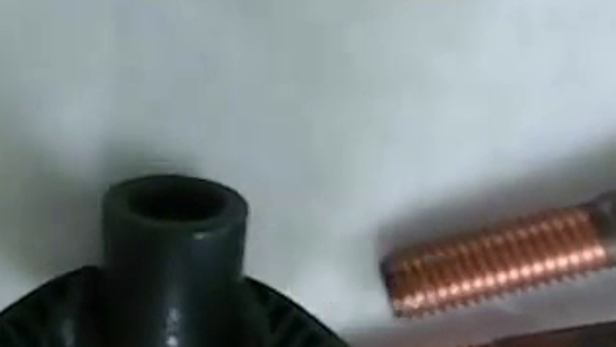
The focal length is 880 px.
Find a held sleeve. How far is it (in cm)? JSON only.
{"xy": [170, 346], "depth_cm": 12.4}
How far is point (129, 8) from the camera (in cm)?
12.2
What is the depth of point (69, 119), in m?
0.130
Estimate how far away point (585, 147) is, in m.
0.128
